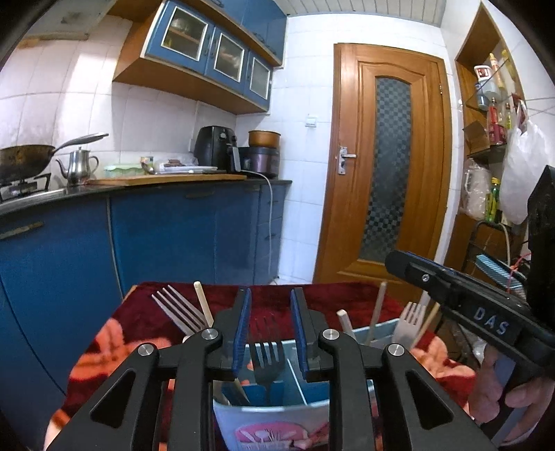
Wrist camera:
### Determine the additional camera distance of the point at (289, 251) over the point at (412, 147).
~58.5cm

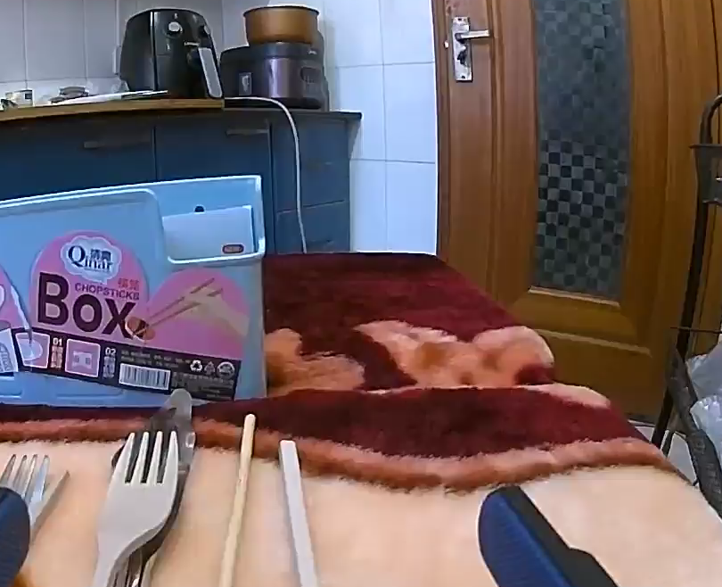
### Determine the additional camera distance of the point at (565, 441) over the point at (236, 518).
~6.1cm

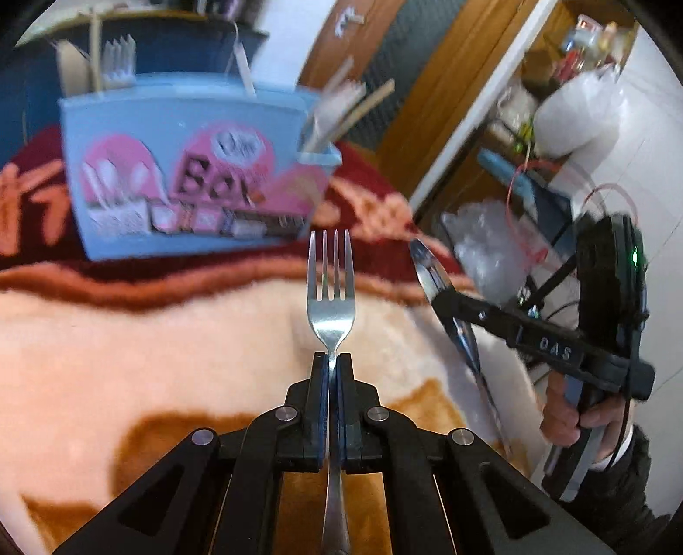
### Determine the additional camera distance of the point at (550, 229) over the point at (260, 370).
~17.2cm

